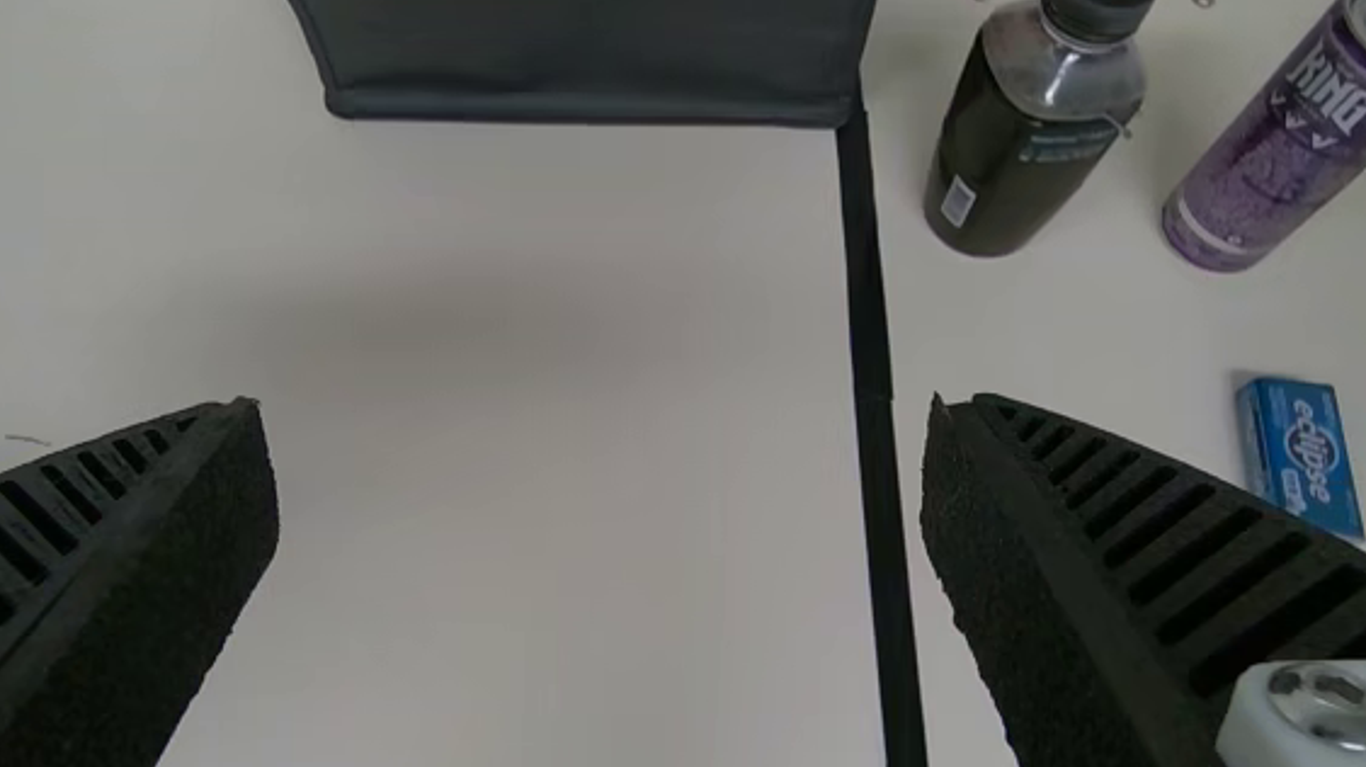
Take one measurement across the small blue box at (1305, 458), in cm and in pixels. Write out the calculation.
Actual size ≈ 4.6 cm
Edges: (1247, 471), (1347, 450)
Size in the image = √((1347 − 1247)² + (471 − 450)²) = 102 px
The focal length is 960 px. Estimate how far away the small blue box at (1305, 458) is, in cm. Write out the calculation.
Depth = focal length × actual size / size in the image = 960 × 4.6 / 102 = 43.3 cm
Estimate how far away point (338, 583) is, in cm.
43.1
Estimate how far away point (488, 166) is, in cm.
52.8
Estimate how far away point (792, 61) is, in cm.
50.6
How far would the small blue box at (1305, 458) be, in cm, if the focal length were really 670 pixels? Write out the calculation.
Depth = focal length × actual size / size in the image = 670 × 4.6 / 102 = 30.2 cm
